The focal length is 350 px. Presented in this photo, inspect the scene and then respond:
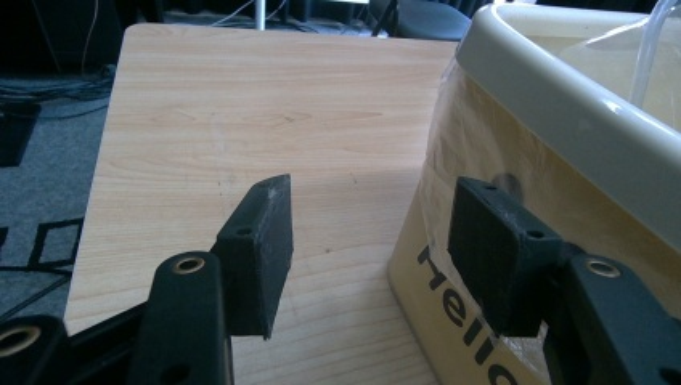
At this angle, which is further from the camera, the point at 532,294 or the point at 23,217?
the point at 23,217

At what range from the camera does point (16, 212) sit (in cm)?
84.6

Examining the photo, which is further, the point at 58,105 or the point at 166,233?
the point at 58,105

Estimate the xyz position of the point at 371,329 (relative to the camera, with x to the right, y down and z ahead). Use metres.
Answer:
(0.017, 0.073, 0.183)

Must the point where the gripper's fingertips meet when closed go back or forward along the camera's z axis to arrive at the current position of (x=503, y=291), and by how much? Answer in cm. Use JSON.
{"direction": "back", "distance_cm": 3.8}

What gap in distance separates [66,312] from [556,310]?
7.79 inches

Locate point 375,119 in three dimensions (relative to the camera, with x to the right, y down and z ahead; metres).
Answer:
(0.034, -0.069, 0.333)

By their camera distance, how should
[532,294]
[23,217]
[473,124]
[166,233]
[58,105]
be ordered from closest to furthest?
[532,294] → [473,124] → [166,233] → [23,217] → [58,105]

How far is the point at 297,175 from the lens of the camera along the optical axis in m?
0.257

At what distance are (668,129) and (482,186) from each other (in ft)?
0.132

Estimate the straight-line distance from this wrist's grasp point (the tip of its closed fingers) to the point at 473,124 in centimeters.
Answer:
4.7

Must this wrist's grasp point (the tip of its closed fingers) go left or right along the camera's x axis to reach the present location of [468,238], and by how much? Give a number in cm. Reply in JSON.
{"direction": "right", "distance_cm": 2.3}

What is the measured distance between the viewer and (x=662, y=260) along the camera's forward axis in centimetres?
7.5

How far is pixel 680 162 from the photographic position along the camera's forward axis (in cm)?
6.9

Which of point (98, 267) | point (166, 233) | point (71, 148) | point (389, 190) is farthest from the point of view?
point (71, 148)

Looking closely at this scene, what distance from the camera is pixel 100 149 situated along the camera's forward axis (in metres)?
0.240

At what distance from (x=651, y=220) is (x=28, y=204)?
1159 mm

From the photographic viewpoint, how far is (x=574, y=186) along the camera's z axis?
89 millimetres

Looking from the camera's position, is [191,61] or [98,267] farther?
[191,61]

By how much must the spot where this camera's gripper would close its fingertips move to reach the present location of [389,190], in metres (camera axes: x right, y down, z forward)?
(0.028, -0.008, 0.152)

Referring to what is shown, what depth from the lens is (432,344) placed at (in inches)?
6.64

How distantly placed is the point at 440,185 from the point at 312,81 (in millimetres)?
258

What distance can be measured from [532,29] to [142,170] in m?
0.235

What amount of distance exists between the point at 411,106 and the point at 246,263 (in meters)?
0.322

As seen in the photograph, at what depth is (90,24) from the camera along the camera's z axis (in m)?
1.107

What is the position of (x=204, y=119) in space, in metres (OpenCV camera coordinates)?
(-0.110, -0.060, 0.285)

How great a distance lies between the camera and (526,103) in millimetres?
96
